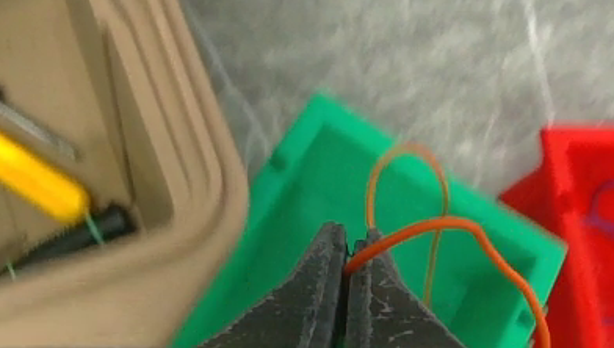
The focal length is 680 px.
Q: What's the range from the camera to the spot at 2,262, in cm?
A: 30.1 cm
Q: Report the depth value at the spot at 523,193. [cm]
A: 31.6 cm
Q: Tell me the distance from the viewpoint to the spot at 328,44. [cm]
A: 36.6 cm
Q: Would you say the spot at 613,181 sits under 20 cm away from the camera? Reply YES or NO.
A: NO
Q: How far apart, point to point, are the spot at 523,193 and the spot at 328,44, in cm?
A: 13.1 cm
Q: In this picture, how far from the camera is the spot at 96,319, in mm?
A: 140 mm
